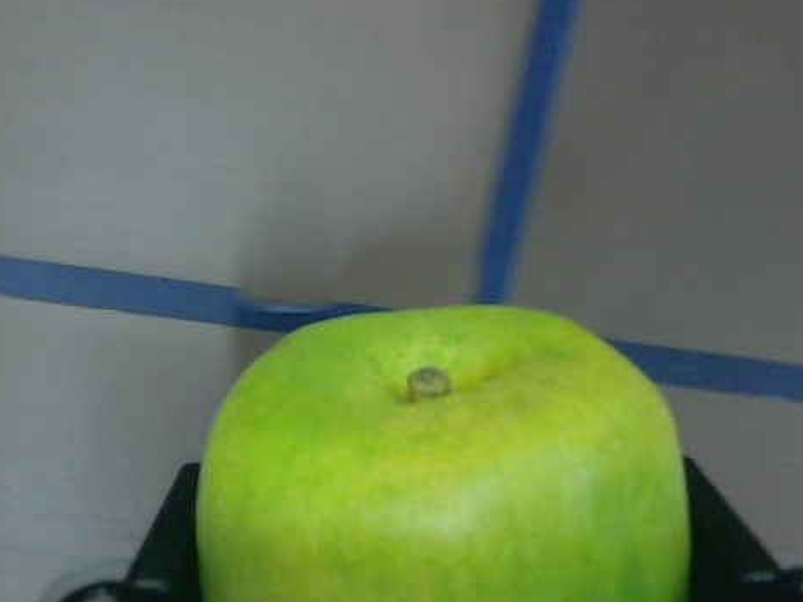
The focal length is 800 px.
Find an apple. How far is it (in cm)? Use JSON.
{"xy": [431, 459], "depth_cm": 12.9}
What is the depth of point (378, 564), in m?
0.12
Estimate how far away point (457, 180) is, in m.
0.19
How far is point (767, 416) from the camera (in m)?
0.20
